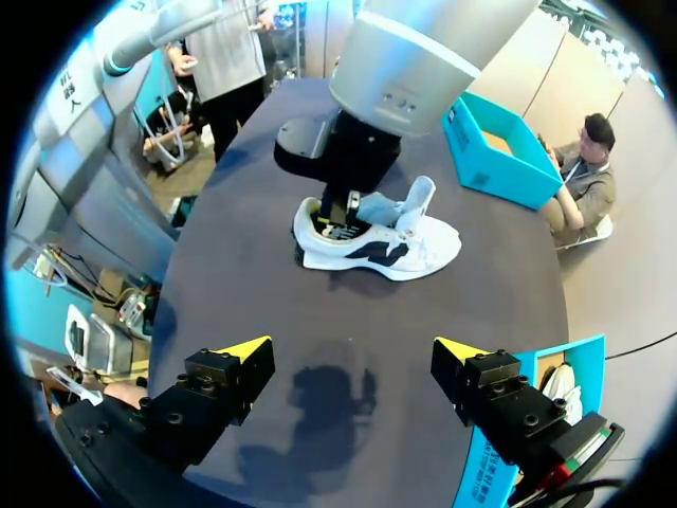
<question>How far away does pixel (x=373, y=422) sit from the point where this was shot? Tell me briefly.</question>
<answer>The z-distance from the camera to pixel (x=373, y=422) is 28.6 centimeters.</answer>
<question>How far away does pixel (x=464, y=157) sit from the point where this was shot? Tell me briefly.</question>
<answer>The z-distance from the camera to pixel (x=464, y=157) is 47.3 centimeters.</answer>
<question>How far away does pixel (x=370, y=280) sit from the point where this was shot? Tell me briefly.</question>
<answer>The z-distance from the camera to pixel (x=370, y=280) is 38.3 centimeters.</answer>
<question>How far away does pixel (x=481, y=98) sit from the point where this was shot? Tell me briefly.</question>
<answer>The z-distance from the camera to pixel (x=481, y=98) is 52.5 centimeters.</answer>
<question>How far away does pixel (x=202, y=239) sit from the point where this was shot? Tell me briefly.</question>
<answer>The z-distance from the camera to pixel (x=202, y=239) is 38.9 centimeters.</answer>
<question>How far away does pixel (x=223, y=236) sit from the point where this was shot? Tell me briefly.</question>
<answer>The z-distance from the camera to pixel (x=223, y=236) is 39.5 centimeters.</answer>
